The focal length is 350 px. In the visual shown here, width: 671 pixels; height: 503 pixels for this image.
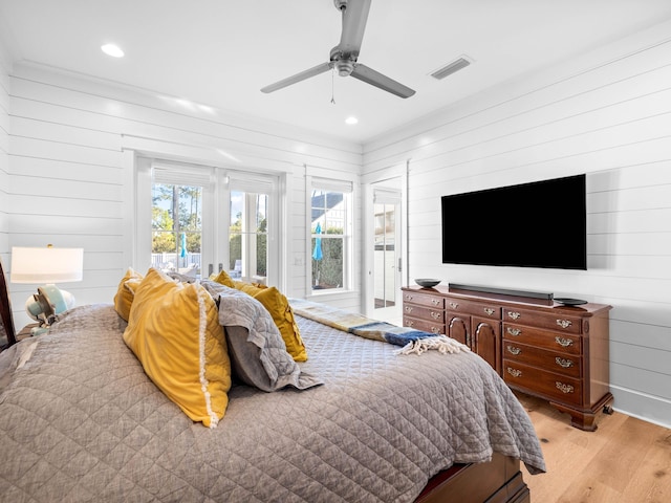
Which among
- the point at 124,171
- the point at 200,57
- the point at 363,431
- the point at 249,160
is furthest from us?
the point at 249,160

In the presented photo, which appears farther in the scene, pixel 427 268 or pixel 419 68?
pixel 427 268

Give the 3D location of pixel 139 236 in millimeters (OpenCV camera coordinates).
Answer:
(-1927, -150, 3479)

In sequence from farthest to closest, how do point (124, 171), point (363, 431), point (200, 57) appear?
point (124, 171), point (200, 57), point (363, 431)

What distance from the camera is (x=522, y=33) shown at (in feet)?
8.18

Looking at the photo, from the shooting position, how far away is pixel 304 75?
7.40 feet

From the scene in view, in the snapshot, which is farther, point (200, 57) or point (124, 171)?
point (124, 171)

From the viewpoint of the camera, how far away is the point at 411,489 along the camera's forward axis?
117 cm

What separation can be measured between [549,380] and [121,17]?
12.6ft

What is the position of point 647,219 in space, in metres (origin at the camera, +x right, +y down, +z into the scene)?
(2.16, -0.22, 2.45)

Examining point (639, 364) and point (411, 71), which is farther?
point (411, 71)

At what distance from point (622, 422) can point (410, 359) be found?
2.11 meters

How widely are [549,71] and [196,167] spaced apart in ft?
11.4

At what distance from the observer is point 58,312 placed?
2.17 metres

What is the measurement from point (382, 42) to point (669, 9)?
1.84m

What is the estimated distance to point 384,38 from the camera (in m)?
2.55

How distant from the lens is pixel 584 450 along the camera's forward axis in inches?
84.2

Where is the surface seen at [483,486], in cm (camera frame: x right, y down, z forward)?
(61, 97, 145)

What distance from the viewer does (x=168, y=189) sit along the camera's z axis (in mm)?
3689

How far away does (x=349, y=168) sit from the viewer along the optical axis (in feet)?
16.0

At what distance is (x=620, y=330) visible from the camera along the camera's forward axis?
8.52ft

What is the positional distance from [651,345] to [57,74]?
199 inches

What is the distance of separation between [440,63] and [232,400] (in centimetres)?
294
